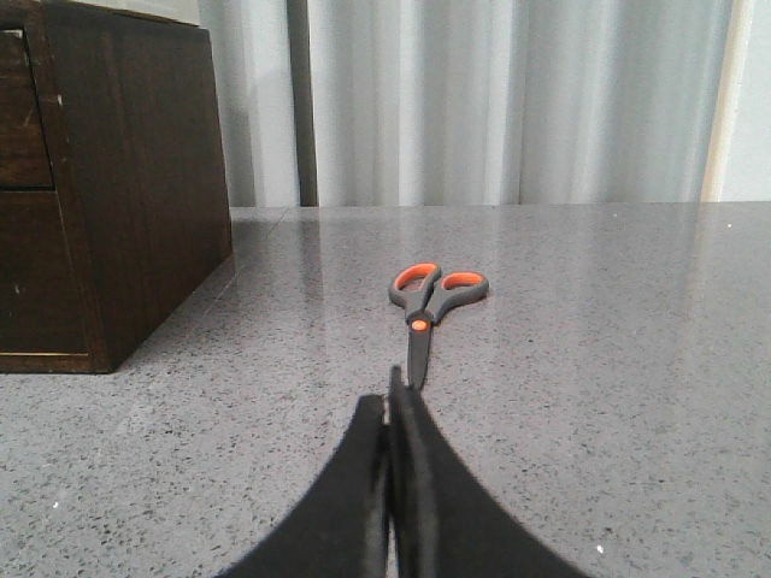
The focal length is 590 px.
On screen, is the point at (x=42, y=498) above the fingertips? no
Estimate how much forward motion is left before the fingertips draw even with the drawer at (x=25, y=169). about 0.221 m
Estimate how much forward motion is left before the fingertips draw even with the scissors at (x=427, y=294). about 0.330 m
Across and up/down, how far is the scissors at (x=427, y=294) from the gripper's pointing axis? 0.030 m to the right / 0.105 m down
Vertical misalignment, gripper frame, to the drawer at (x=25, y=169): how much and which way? 0.011 m up
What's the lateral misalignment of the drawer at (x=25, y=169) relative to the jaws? 0.195 m to the left
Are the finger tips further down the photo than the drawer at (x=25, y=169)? yes
